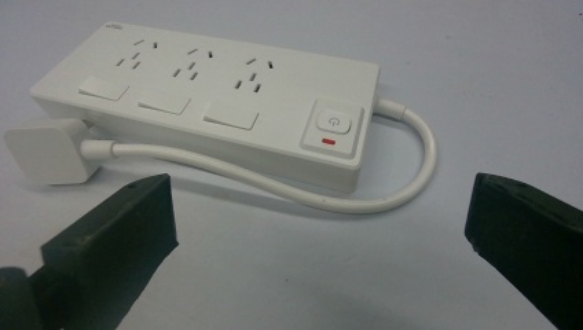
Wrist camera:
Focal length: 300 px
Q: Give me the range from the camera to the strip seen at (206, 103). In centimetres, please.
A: 18 cm
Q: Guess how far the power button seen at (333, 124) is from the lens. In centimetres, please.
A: 17 cm
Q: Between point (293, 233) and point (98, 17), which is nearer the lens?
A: point (293, 233)
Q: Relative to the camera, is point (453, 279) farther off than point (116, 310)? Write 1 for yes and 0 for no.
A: 1
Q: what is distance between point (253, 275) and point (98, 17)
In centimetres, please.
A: 29 cm
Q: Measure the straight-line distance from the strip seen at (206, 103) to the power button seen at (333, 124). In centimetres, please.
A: 8 cm
